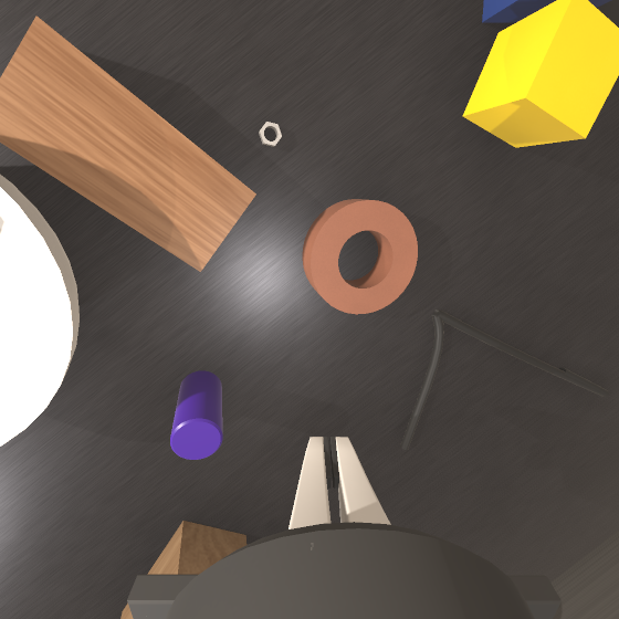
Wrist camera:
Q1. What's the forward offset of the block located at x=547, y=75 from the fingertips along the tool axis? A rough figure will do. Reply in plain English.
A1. Close to 7 centimeters.

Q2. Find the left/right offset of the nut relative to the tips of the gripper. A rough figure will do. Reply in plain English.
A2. It comes to 2 centimeters left.

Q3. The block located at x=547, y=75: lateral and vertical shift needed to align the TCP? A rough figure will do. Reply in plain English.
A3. Just 10 centimeters right and 14 centimeters up.

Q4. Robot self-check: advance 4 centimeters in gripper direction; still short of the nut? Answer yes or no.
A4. Yes.

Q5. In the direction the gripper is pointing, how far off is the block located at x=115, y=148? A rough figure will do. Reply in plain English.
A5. Something like 4 centimeters.

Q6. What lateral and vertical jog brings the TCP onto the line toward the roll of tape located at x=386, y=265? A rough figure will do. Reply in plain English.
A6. Move the gripper 4 centimeters right and 5 centimeters up.

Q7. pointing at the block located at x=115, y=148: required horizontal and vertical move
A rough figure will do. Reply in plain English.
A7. It needs 8 centimeters left and 11 centimeters up.

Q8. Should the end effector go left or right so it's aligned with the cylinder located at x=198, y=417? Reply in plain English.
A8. Left!

